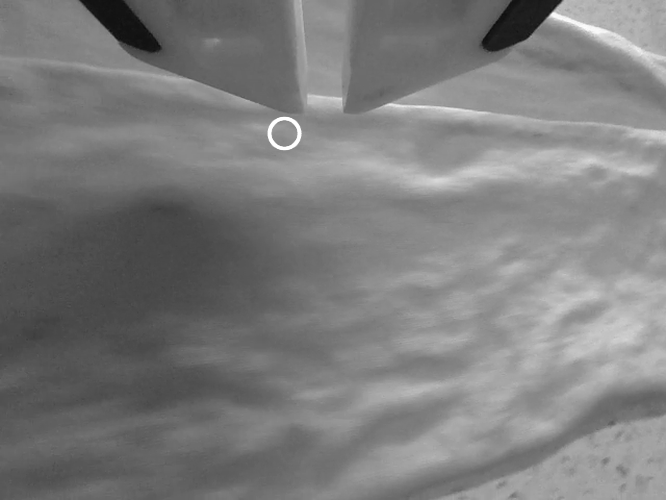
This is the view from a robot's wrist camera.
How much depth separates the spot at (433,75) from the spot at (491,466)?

0.045 meters

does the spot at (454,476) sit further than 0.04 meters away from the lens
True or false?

true

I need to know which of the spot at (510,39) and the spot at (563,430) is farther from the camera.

the spot at (563,430)

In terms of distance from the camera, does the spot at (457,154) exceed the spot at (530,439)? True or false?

true

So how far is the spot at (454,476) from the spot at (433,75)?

0.102 meters

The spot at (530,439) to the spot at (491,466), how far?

0.018 meters

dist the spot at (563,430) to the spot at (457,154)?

0.104 meters

